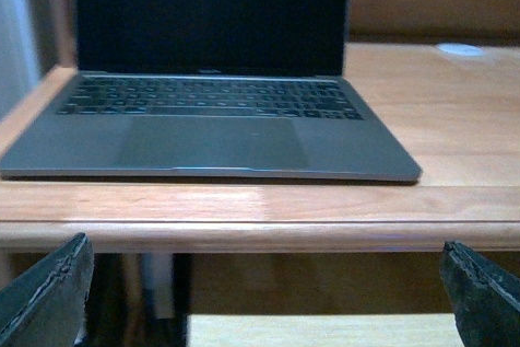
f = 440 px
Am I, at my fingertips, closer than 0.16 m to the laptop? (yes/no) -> No.
